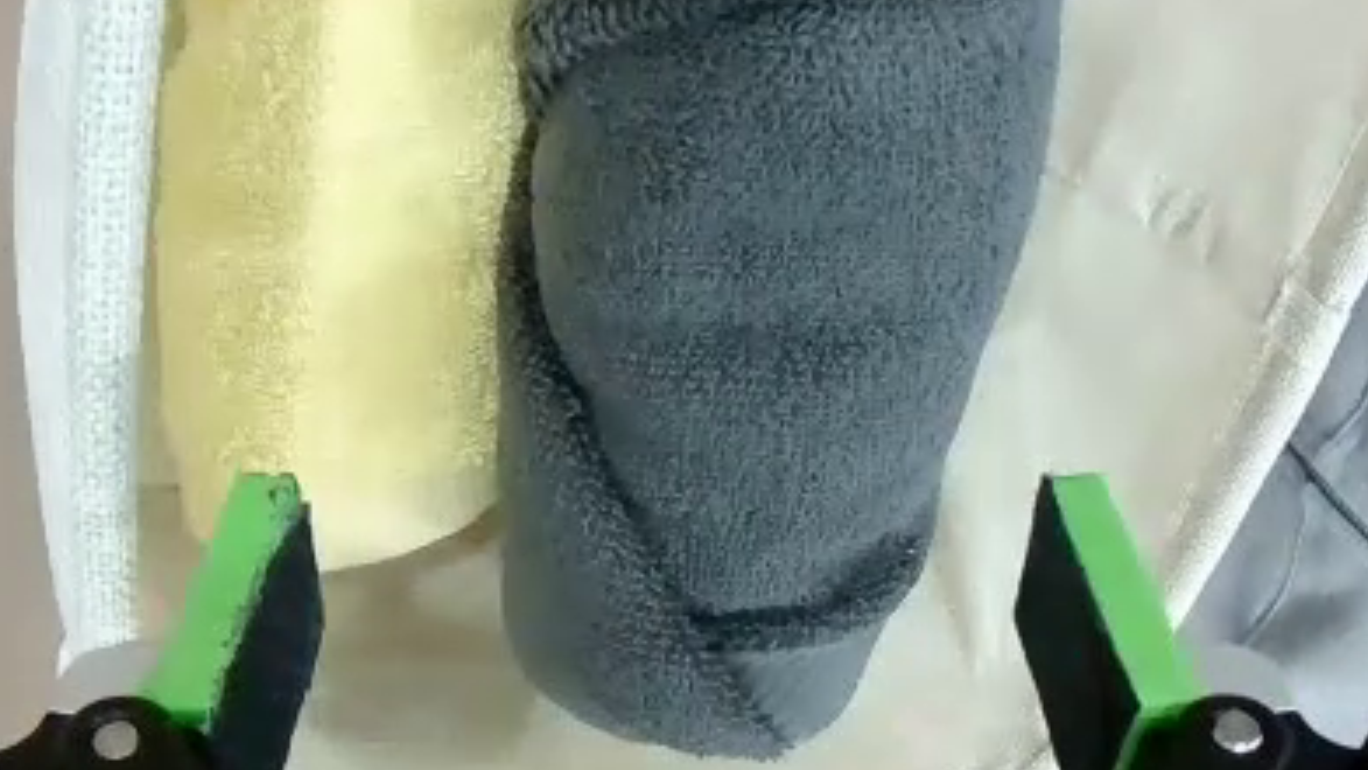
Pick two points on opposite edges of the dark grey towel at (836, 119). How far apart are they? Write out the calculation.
Actual size ≈ 7.5 cm
Edge pixels: (524, 36), (1042, 174)
Size in the image = √((1042 - 524)² + (174 - 36)²) = 536 px
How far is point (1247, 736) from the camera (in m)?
0.091
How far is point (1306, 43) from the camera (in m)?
0.228
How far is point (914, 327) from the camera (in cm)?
17.4
